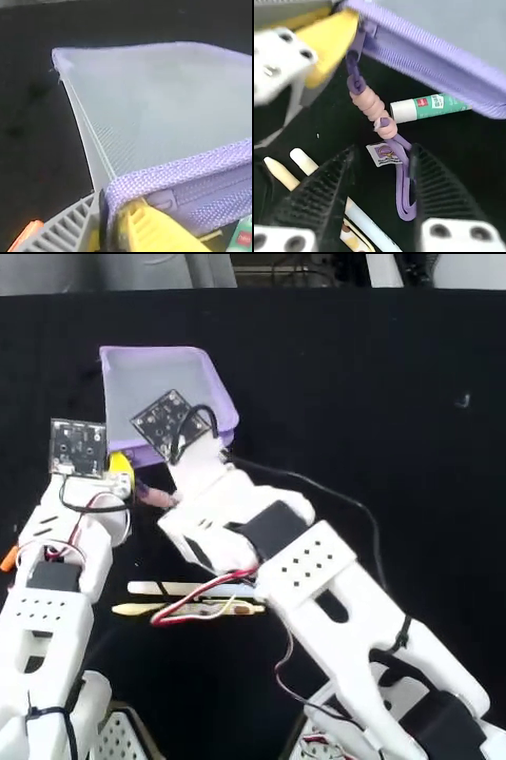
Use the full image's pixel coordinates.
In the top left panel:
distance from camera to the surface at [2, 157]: 26cm
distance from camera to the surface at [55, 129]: 27cm
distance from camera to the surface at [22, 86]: 30cm
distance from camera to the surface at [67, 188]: 24cm
